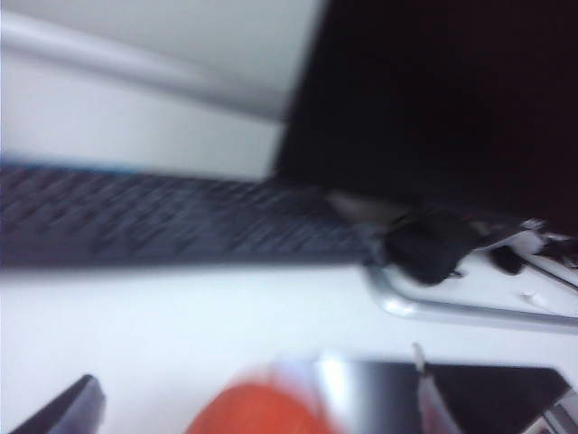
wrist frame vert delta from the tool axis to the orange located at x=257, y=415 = Down by 6.7cm
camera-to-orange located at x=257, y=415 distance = 16.2cm
